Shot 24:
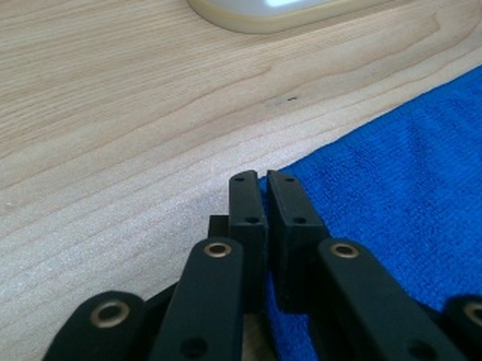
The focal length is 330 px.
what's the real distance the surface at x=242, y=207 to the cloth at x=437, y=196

81 mm

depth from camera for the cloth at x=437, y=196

121 mm

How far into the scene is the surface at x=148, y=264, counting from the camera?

102 mm

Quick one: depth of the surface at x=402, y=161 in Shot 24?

129 mm

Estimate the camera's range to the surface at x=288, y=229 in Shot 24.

75 mm

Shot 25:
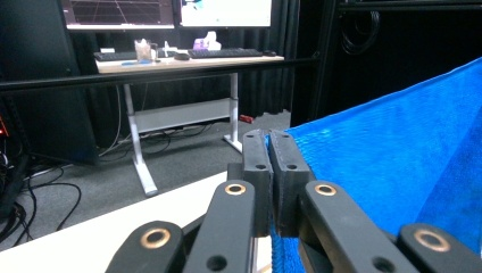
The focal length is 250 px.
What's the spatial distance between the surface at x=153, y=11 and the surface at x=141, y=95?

632 mm

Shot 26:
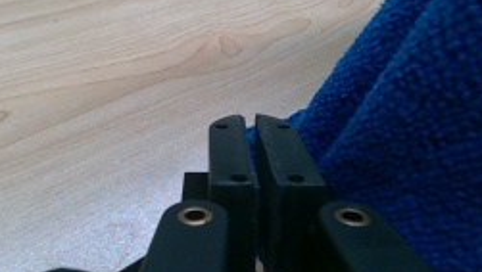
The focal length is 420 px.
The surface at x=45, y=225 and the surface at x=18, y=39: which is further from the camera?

the surface at x=18, y=39

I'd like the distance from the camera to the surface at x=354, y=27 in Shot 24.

191 mm

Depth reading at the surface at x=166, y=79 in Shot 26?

180 mm

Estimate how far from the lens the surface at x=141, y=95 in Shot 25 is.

1826 mm

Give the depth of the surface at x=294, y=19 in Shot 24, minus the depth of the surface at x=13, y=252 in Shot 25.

-203 mm

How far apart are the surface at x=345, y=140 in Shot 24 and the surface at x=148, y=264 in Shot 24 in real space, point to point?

87 mm

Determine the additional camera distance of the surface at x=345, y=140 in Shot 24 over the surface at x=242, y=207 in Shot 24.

49 mm

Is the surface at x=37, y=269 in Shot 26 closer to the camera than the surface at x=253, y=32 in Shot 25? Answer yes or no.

yes

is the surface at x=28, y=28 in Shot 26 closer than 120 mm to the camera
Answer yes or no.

no

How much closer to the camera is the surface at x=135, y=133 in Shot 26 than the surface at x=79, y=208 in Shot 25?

1174 mm

